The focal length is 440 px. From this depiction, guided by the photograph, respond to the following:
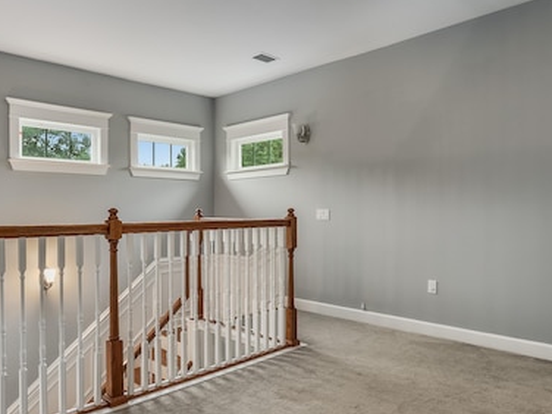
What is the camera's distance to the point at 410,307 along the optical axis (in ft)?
14.0

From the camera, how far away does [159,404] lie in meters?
2.45

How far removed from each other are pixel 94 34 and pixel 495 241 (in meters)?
3.82

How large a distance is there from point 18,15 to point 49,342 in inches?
118

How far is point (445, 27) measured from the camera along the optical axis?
4.10 meters

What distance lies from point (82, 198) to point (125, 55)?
5.25 feet

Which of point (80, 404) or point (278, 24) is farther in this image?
point (278, 24)

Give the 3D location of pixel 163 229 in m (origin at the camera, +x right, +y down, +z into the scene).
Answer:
(-0.72, 0.15, 2.73)

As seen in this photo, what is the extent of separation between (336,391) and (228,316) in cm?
93

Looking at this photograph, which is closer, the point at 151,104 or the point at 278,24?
the point at 278,24

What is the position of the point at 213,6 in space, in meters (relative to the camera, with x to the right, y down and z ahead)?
(-0.50, -1.54, 3.42)

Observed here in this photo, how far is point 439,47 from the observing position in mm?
4156

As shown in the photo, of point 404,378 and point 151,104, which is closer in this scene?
point 404,378

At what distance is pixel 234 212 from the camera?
5821 mm

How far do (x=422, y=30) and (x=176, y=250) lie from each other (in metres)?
3.37

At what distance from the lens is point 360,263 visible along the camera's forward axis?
15.1 feet

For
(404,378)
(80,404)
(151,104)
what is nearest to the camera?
(80,404)

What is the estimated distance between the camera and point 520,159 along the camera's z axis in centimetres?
375

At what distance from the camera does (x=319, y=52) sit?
456cm

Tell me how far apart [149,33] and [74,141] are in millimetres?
1614

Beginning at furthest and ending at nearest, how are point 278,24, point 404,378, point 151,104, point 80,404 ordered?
point 151,104
point 278,24
point 404,378
point 80,404

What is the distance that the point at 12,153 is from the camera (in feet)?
13.4

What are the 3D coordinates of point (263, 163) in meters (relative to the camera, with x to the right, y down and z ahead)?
(-0.19, -0.54, 5.62)
